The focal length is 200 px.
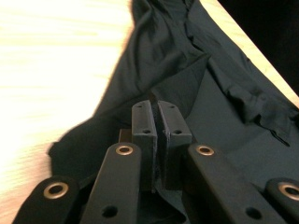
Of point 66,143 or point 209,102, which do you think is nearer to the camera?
point 66,143

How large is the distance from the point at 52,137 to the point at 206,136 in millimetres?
151

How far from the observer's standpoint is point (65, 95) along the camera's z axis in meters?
0.163

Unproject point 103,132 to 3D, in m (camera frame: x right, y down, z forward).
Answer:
(-0.035, 0.016, 0.151)

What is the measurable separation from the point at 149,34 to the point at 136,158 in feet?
0.746

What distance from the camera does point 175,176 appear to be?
82mm

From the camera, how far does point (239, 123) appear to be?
0.260 metres

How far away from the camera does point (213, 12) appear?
1.440 ft

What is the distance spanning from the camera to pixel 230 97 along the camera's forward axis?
0.277 m

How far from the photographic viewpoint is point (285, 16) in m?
1.056

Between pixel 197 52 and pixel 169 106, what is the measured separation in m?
0.217

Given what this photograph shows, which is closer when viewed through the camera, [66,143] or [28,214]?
[28,214]

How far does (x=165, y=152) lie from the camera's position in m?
0.081

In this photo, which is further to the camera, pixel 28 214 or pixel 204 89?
pixel 204 89

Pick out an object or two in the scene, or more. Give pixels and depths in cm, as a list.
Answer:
- black garment (198, 65): 26.4 cm

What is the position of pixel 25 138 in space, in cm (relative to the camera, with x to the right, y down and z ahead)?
(-8.4, 1.8, 13.1)

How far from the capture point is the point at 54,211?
48 mm

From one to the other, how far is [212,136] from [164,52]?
0.118 meters
